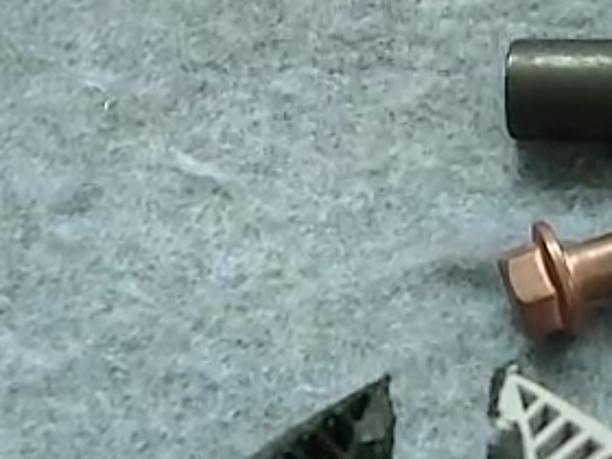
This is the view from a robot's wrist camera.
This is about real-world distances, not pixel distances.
Q: Checking: how far is pixel (545,385) from pixel (136,184)?
A: 3.5 inches
Q: How far into the scene is pixel (136,184), counting from the camera?
A: 7.9 inches
Q: Looking at this photo, what's the depth of pixel (14,175)?
A: 8.3 inches
Q: Estimate the distance between the camera and the loose sleeve seen at (606,88).
A: 6.4 inches
